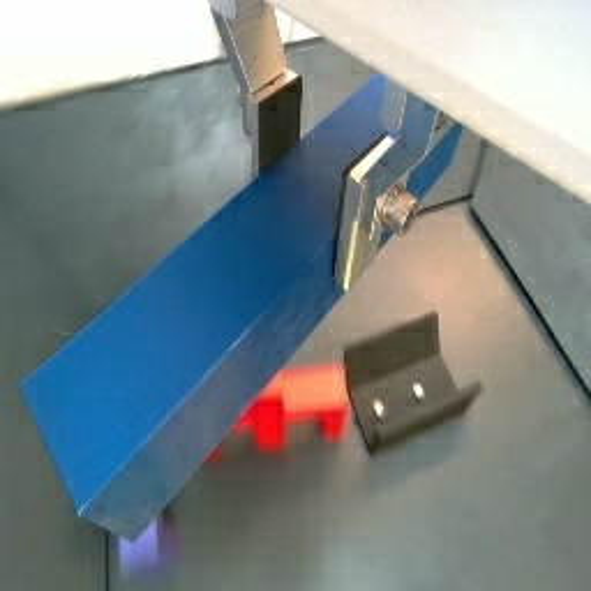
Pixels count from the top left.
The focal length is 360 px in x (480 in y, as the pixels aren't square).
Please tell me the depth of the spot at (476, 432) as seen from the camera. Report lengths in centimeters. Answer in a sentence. Relative to the camera, the spot at (476, 432) sits at a depth of 39.9cm.
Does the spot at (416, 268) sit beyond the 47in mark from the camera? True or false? false
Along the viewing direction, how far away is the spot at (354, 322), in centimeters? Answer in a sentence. The range from the camera to the spot at (354, 322) is 46.3cm.
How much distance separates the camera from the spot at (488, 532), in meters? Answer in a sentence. The spot at (488, 532) appears at a camera distance of 0.355m.
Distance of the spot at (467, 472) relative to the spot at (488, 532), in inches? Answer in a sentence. The 3D distance between the spot at (488, 532) and the spot at (467, 472) comes to 1.8in.
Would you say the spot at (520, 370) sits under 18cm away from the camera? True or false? false
